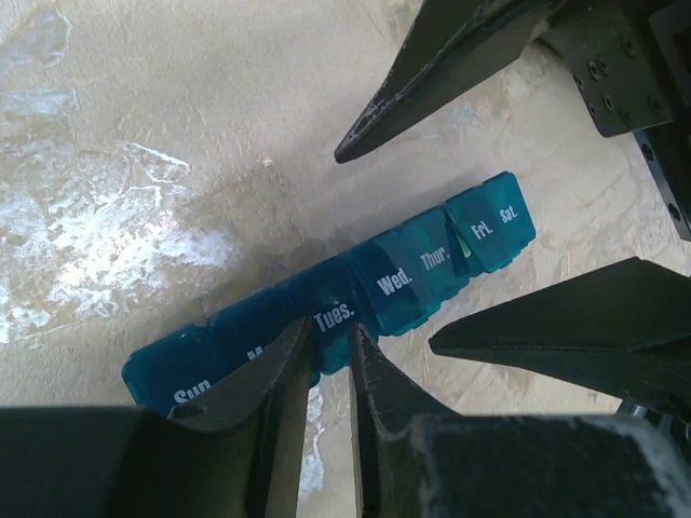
The distance from the surface at (611, 444) to the surface at (583, 179) is 31 cm.
For the surface at (611, 444) versus the surface at (285, 452), closer to the camera is the surface at (611, 444).
The distance from the camera to the surface at (64, 185) is 14 cm.
In this photo, of the surface at (473, 84) and the surface at (583, 179), the more distant one is the surface at (583, 179).
